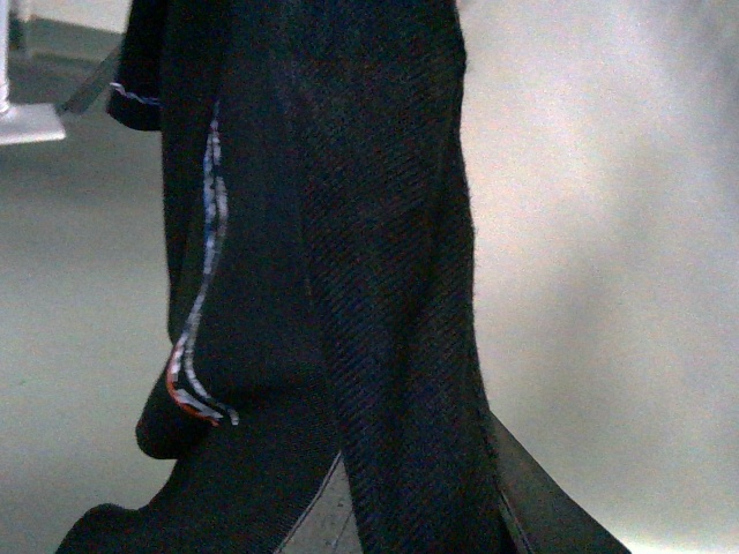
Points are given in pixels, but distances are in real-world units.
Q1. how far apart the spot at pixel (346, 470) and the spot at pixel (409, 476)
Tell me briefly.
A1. roughly 8 millimetres

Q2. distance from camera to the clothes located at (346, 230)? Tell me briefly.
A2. About 62 millimetres from the camera.

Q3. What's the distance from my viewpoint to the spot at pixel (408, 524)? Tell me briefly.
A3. Approximately 61 millimetres.

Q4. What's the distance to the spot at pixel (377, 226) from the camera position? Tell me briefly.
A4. 62 millimetres, roughly.

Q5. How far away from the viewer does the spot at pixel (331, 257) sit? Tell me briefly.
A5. Close to 62 millimetres.

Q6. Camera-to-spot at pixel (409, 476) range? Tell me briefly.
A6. 62 millimetres from the camera.

